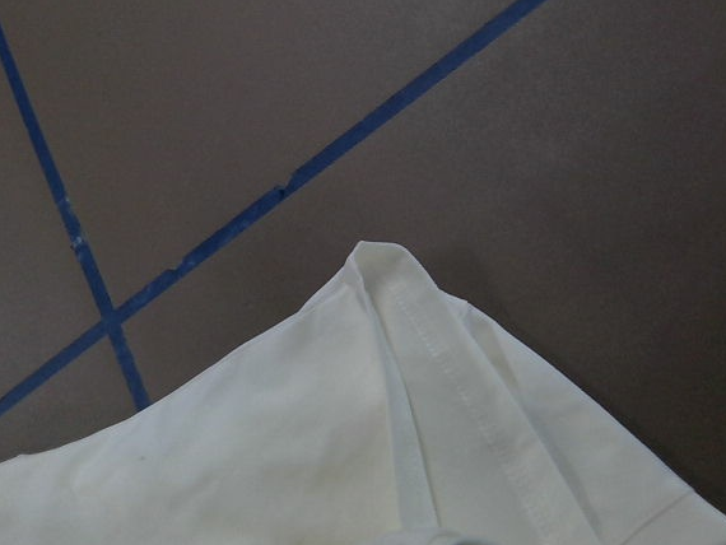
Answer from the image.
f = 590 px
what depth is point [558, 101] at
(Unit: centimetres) 27.5
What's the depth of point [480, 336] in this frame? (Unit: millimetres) 258
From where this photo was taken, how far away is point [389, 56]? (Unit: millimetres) 313
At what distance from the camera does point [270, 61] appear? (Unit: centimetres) 34.1
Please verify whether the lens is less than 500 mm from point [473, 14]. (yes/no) yes
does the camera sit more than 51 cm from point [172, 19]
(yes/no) no
